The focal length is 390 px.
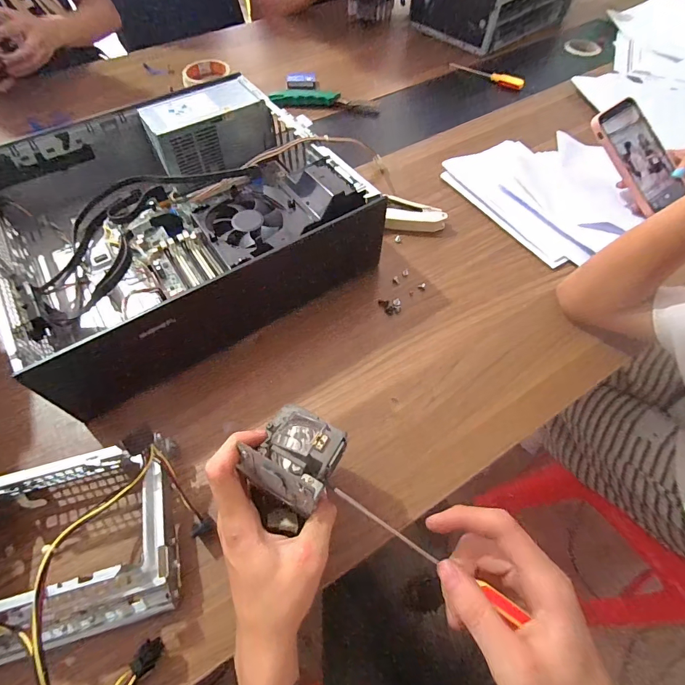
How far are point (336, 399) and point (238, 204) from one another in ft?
0.806

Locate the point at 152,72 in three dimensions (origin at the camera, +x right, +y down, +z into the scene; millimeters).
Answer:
(-387, -549, 752)

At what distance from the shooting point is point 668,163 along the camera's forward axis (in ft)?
1.730

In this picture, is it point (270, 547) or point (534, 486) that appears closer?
point (270, 547)

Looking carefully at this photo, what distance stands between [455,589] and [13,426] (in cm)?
46.5

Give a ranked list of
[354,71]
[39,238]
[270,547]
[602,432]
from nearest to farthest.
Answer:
1. [270,547]
2. [39,238]
3. [602,432]
4. [354,71]

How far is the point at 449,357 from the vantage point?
41.6 cm

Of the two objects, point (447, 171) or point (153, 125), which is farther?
point (447, 171)

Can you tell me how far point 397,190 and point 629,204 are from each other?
311mm

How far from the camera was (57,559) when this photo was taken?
1.018 feet

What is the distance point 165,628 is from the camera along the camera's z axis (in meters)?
0.294

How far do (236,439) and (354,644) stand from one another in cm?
35.5

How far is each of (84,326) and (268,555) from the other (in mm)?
336

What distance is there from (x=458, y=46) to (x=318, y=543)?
39.07 inches

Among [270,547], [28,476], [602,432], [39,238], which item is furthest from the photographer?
[602,432]

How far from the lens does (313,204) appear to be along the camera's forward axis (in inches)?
16.60

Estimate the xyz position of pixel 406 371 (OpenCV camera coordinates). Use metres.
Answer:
(0.066, 0.029, 0.406)

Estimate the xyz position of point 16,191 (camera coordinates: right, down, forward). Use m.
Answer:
(-0.412, -0.192, 0.463)

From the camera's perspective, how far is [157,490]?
31.3cm

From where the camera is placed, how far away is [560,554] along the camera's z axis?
1048mm

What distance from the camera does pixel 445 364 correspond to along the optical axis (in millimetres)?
411

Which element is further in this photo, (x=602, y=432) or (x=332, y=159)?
(x=602, y=432)

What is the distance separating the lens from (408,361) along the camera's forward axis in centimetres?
41.2
